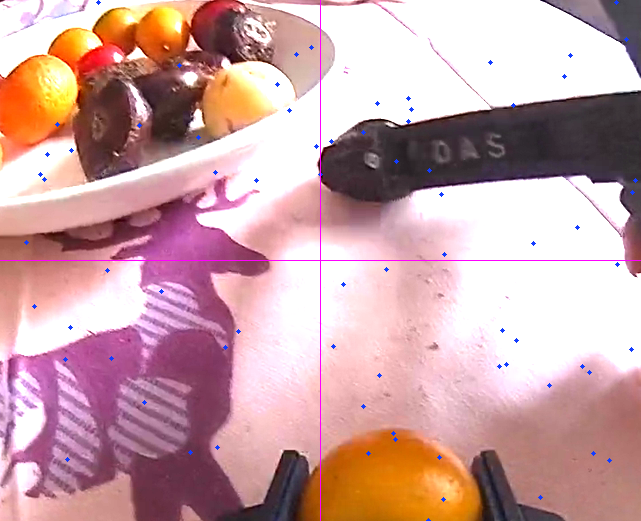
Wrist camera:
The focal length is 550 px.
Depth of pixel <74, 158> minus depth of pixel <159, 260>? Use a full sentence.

From the viewpoint, pixel <74, 158> is farther than pixel <159, 260> by approximately 3.8 cm.

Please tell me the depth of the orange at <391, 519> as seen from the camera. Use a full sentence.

In this image, the depth of the orange at <391, 519> is roughly 9.0 cm.

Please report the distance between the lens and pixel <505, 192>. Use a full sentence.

The z-distance from the camera to pixel <505, 192> is 24.6 cm.

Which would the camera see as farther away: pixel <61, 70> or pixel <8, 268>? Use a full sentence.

Of the pair pixel <61, 70> and pixel <8, 268>, the one farther out is pixel <61, 70>.

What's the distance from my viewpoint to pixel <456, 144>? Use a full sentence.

Pixel <456, 144> is at a depth of 14.2 cm.

